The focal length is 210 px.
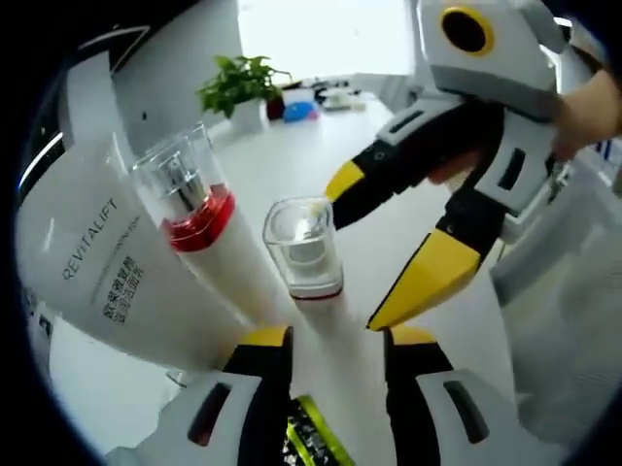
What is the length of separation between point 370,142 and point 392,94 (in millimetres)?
1686

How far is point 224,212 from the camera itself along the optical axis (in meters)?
0.087

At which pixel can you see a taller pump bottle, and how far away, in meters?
[190, 204], 0.074 meters

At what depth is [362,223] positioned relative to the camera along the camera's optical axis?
0.251 meters

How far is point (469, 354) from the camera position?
0.413ft

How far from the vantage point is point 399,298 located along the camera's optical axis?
0.237ft

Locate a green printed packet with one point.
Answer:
(311, 437)

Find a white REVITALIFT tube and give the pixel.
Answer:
[97, 261]

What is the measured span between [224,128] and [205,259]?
113.7cm

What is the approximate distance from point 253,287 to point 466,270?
0.350ft

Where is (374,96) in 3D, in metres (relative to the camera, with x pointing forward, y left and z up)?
(1.068, -0.277, 0.906)

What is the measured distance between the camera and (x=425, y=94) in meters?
0.102

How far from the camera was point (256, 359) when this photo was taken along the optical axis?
0.073 m

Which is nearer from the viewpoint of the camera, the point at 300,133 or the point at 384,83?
the point at 300,133

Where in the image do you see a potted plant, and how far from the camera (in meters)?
(243, 88), 0.557 meters

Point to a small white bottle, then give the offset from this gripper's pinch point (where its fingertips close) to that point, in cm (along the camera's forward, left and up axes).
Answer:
[303,249], offset (-4.5, 0.8, 4.6)

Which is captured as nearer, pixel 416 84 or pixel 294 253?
pixel 294 253

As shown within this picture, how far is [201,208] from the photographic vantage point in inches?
3.08

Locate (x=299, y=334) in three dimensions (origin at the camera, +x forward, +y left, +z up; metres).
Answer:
(0.164, 0.027, -0.083)

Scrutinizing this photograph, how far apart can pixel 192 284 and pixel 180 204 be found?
0.035 metres

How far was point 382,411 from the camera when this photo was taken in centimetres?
11.0
